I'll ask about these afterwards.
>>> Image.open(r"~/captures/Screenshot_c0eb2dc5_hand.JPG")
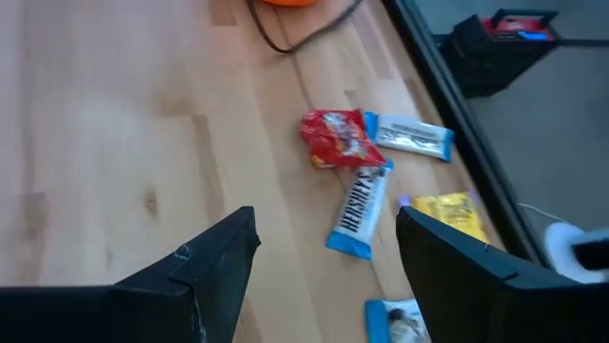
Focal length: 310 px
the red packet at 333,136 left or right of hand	right
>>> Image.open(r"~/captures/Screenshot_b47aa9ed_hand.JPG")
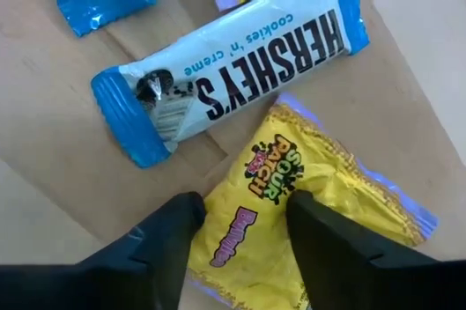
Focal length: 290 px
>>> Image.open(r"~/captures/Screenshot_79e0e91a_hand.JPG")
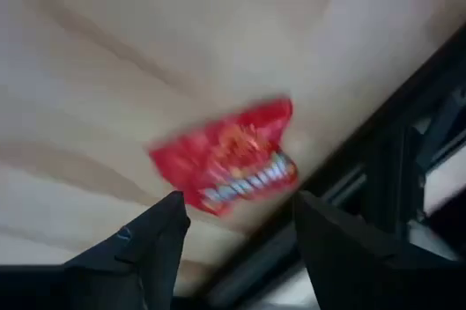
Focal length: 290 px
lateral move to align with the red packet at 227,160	0.2 inches left
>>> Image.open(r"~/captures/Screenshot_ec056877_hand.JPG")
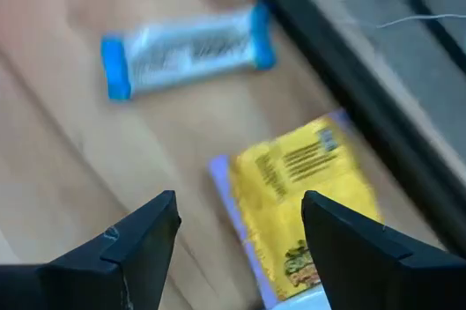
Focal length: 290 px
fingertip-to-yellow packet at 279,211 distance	1.6 inches
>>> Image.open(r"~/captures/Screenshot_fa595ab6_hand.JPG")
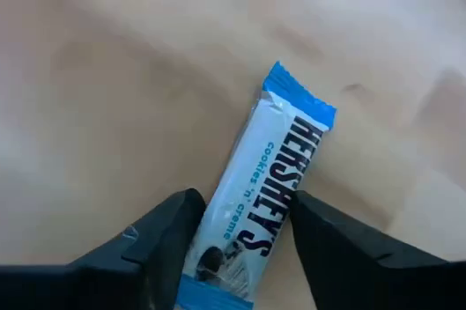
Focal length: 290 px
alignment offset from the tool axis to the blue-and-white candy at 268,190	0.2 inches right, 0.5 inches up
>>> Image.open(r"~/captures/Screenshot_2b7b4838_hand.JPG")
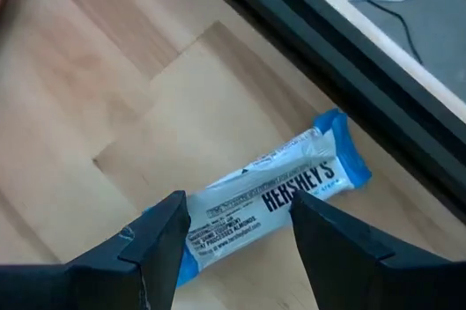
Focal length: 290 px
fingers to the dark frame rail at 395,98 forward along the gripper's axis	0.6 inches
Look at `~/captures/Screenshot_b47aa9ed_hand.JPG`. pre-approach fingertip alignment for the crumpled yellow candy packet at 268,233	0.3 inches right, 0.2 inches down
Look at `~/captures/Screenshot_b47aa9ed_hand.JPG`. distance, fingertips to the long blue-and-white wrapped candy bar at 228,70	2.0 inches
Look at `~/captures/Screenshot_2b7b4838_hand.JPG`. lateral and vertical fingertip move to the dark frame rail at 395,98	2.3 inches right, 1.5 inches up
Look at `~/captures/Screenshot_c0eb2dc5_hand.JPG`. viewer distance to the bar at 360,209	9.5 inches
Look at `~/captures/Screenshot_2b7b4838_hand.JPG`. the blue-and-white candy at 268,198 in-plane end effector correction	0.4 inches right, 0.0 inches up
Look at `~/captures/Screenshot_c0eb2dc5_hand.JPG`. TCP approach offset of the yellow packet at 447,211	5.4 inches
